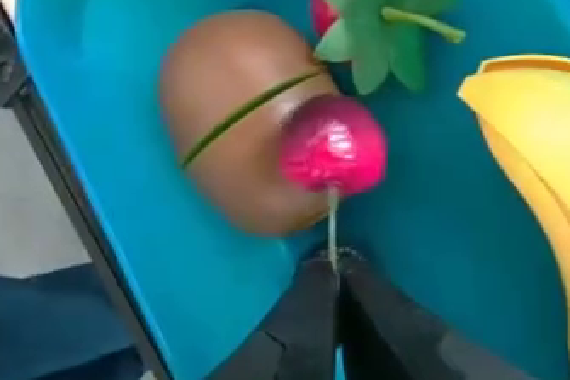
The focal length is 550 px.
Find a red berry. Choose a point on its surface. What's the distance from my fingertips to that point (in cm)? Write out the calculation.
Where the fingertips would meet: at (341, 280), depth ≈ 10.9 cm
Red berry: at (334, 150), depth ≈ 11.6 cm
Ahead = object depth - fingertip depth = 11.6 - 10.9 = 0.7 cm
Right of the fingertips ≈ -0.1 cm
Down from the fingertips ≈ -2.6 cm
Total distance = √(ahead² + right² + down²) = √(0.7² + (-0.1)² + (-2.6)²) = 2.7 cm
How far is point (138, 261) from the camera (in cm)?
13.8
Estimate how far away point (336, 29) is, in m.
0.142
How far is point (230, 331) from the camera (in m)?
0.150
